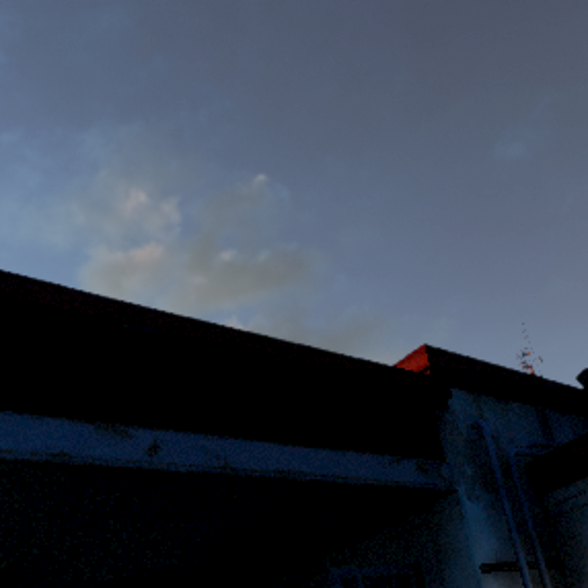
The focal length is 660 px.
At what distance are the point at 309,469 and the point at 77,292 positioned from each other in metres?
1.41

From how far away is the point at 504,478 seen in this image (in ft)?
14.4

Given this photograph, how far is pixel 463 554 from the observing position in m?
3.88

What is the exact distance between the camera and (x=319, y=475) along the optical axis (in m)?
3.52

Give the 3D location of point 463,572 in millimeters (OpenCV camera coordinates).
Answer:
(1055, 1750, 3836)

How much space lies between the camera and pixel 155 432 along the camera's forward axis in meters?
3.16

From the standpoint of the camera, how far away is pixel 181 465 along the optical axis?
10.3 feet

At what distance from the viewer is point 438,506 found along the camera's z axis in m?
4.15

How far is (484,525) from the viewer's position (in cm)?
401

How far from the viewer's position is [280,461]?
344cm

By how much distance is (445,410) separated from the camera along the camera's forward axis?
4420mm

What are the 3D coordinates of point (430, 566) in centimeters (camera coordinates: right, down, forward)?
(90, 180, 408)

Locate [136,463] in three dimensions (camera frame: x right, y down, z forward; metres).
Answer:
(-0.65, 0.76, 3.03)
